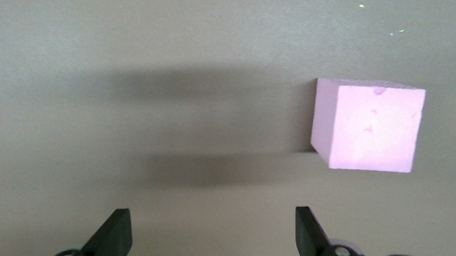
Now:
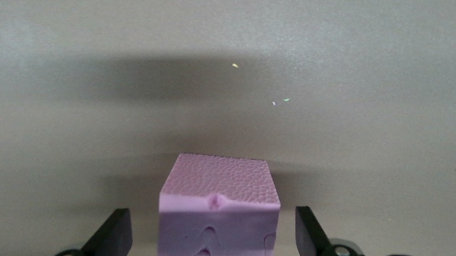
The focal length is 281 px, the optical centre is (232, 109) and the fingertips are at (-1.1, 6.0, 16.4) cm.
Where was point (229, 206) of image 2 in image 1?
[388, 92]
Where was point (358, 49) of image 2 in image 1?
out of view
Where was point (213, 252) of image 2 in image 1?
[374, 130]
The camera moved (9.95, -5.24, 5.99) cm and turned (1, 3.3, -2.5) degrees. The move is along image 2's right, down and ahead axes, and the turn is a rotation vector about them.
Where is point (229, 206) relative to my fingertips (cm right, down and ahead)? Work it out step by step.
Same point in image 1: (388, 92)
Lens distortion: small
Corrected for the turn = (388, 92) rotated by (-1, -3.3, 2.5) degrees = (368, 104)
Parallax in x = 368 - 229 = 139 px
Pixels from centre = 368 - 232 = 136 px
Depth = (focal length · move right - pixels from centre · move ahead) / parallax = (281 · 9.95 - 136 · 5.99) / 139 = (2795.95 - 814.64) / 139 = 1981.31 / 139 = 14.3 cm
Right of the camera = (x - centre x) · depth / focal length = (229 - 232) · 14.3 / 281 = -0.2 cm
Down from the camera = (y - centre y) · depth / focal length = (206 - 109) · 14.3 / 281 = 4.9 cm
From the fingertips = (right, down, depth) - fingertips = (-0.2, 4.9, 14.3) - (-1.1, 6.0, 16.4) = (0.9, -1.1, -2.1) cm
Between the fingers? maybe
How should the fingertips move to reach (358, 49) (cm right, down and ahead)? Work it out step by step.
Same point in image 1: out of view, so can't triangulate
Depth by eye ≈ 18.4 cm
Right of the camera = (x - centre x) · depth / focal length = (358 - 232) · 18.4 / 281 = 8.3 cm
Down from the camera = (y - centre y) · depth / focal length = (49 - 109) · 18.4 / 281 = -3.9 cm
From the fingertips = (right, down, depth) - fingertips = (8.3, -3.9, 18.4) - (-1.1, 6.0, 16.4) = (9.4, -9.9, 2.0) cm
Between the fingers? no
